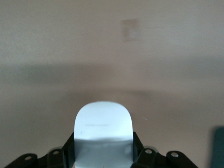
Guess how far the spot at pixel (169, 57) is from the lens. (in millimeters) roughly 199 mm
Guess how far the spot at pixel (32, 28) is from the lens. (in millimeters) roughly 193 mm
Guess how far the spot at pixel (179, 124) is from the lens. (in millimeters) roughly 219 mm
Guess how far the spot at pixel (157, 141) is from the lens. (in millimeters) roughly 226 mm
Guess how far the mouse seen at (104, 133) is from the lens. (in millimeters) roughly 139 mm
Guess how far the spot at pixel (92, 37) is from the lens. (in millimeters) roughly 195 mm
